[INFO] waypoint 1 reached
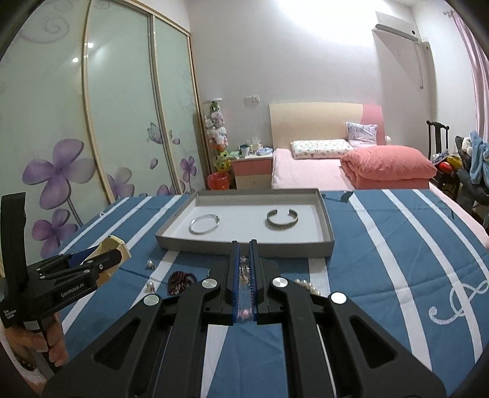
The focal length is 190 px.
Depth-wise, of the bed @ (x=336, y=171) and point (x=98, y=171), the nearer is point (x=98, y=171).
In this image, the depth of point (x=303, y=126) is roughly 6.7 ft.
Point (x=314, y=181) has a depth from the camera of 4.3 ft.
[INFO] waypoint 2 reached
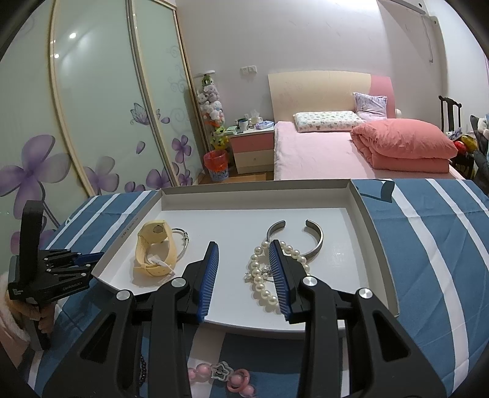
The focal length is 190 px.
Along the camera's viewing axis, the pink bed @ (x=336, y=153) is 3.7 ft out.
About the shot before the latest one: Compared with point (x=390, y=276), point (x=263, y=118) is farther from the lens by 6.4 ft.
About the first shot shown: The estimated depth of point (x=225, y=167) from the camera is 7.4 ft.
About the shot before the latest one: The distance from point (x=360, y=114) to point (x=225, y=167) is 5.9 ft.
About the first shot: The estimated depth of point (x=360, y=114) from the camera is 5.9 ft.
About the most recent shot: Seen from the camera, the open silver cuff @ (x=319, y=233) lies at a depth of 0.7 ft.
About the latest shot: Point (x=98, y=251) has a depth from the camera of 0.8 ft.
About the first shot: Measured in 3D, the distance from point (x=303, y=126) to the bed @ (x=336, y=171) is 2.9 ft.
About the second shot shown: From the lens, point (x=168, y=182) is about 5.1 ft away.
